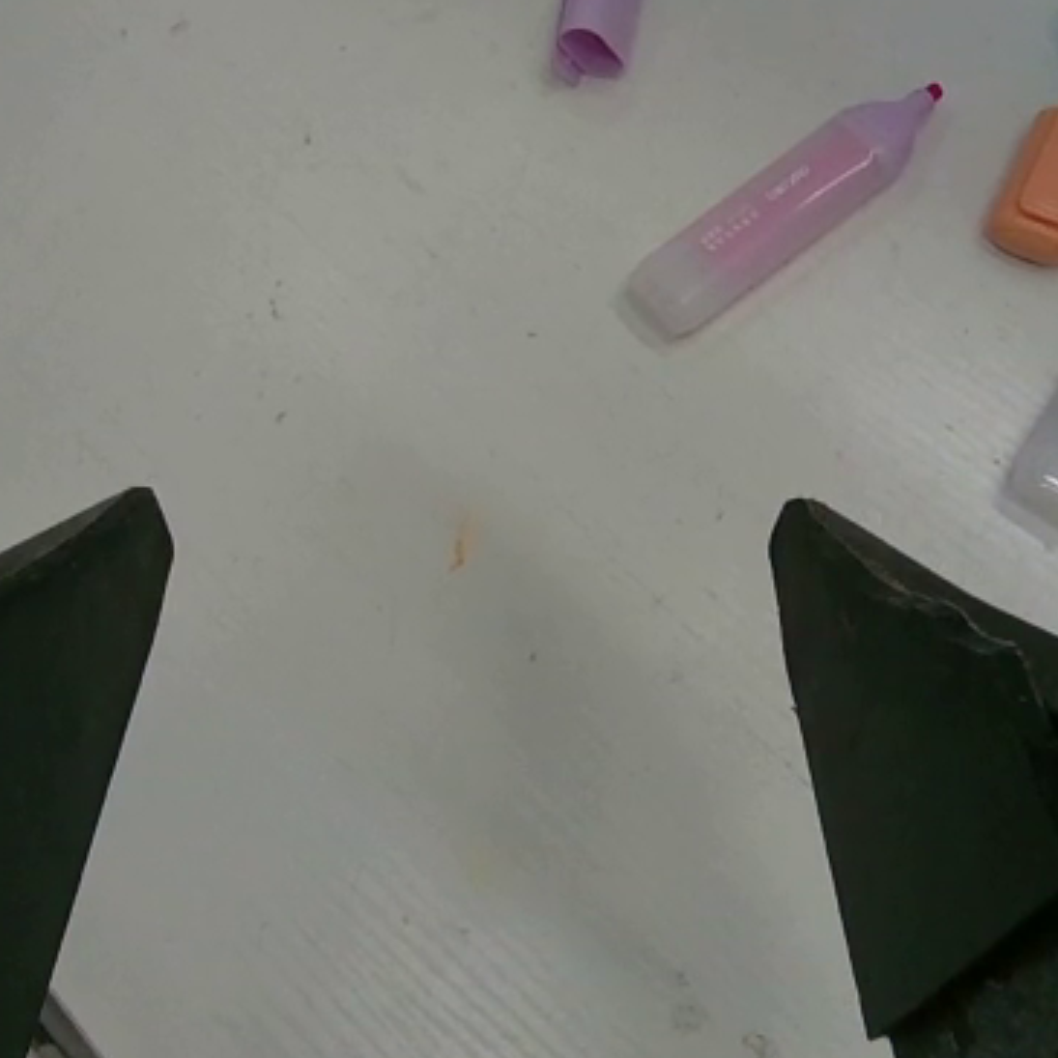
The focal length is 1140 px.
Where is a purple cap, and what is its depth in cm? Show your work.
Location: (601, 13)
Edges: (562, 0), (639, 13)
Size in pixels = sqrt((639 - 562)**2 + (13 - 0)**2) = 78 px
Real size ~ 2.4 cm
Depth = focal length * real size / size in pixels = 1140 * 2.4 / 78 = 35.1 cm
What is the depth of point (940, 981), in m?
0.093
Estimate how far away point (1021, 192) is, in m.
0.289
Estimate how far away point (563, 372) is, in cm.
30.4
